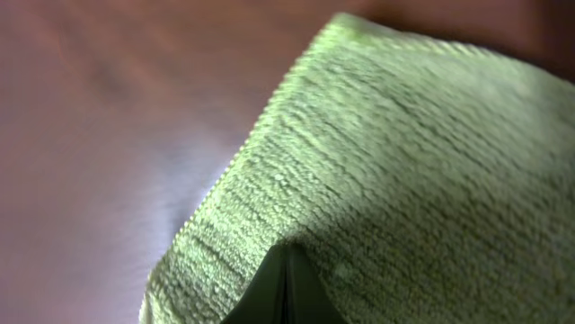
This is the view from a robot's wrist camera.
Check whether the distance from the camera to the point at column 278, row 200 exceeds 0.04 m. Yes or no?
yes
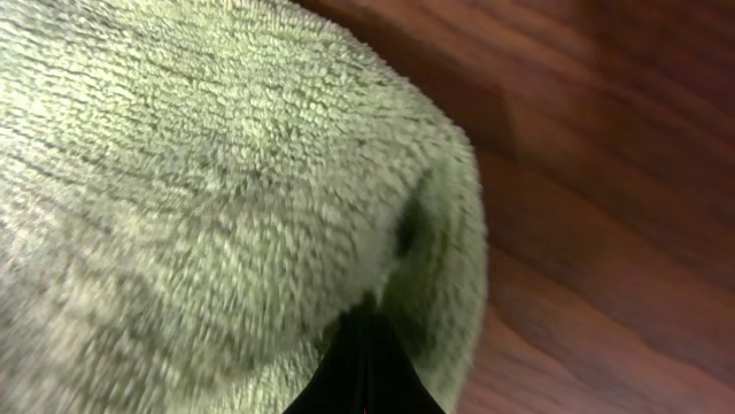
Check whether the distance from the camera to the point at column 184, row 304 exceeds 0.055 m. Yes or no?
yes
